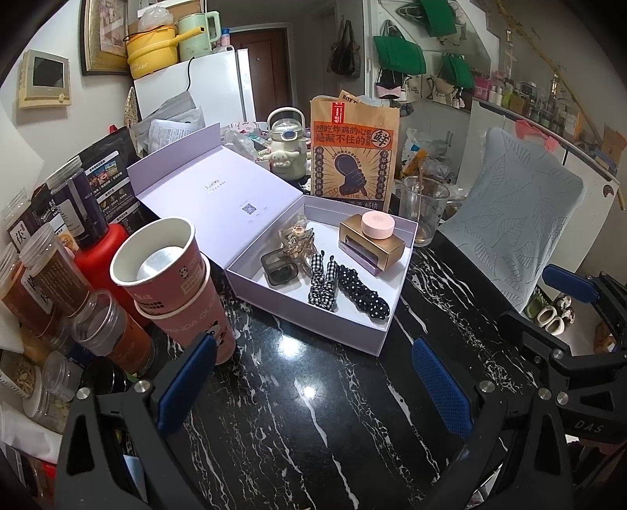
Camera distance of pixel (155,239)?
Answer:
Approximately 7.9 inches.
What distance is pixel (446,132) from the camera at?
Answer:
Approximately 68.4 inches.
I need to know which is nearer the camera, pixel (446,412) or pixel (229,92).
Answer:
Pixel (446,412).
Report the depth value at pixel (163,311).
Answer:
Approximately 6.7 inches.
